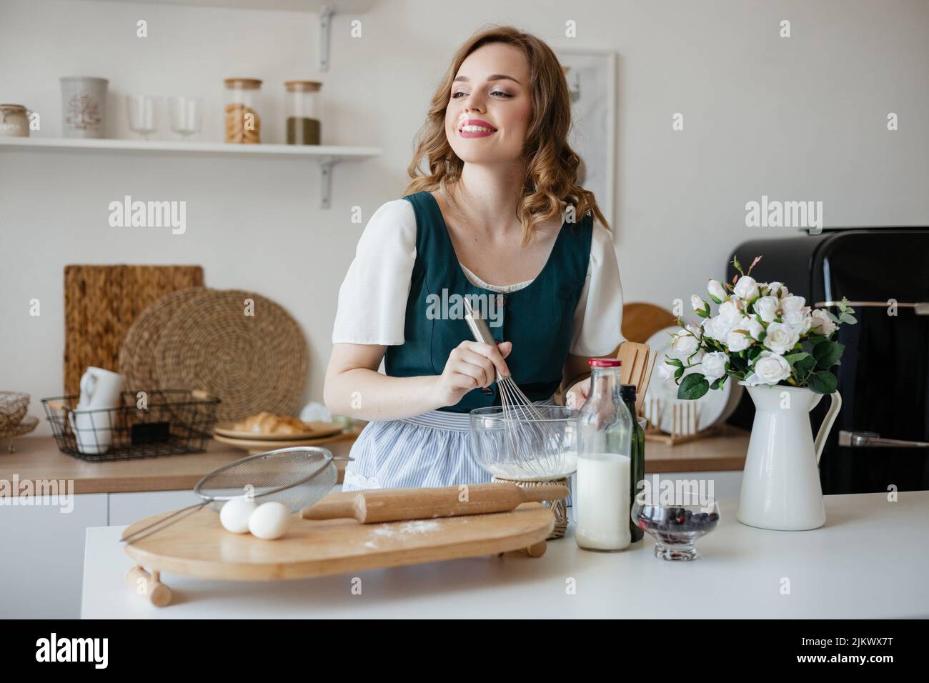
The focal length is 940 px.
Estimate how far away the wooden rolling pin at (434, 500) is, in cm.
112.0
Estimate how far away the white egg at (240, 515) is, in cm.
106.1
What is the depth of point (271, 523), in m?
1.040
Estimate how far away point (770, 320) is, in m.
1.295
